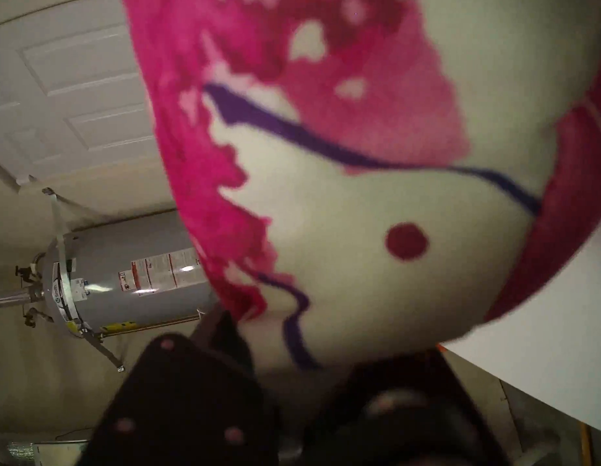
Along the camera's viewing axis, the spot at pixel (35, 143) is 1174 mm out.
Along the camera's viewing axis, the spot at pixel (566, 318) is 170 mm out.
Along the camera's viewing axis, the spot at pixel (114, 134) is 1277 mm out.
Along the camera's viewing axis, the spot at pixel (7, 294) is 1600 mm out.
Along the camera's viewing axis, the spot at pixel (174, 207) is 1861 mm out.
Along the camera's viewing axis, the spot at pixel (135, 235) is 1655 mm out.
